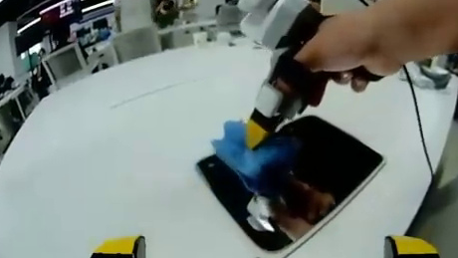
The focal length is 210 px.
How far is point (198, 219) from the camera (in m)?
0.21
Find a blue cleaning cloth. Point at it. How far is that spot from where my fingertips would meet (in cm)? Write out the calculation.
Where the fingertips would meet: pixel (253, 226), depth ≈ 12.4 cm
Blue cleaning cloth: pixel (262, 167), depth ≈ 25.0 cm
Forward = object depth - fingertip depth = 25.0 - 12.4 = 12.6 cm
Right of the fingertips ≈ 0.8 cm
Down from the fingertips ≈ -2.3 cm
Straight-line distance = √(forward² + right² + down²) = √(12.6² + 0.8² + (-2.3)²) = 12.8 cm
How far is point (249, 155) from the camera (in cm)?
26.3
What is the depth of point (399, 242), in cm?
8.5
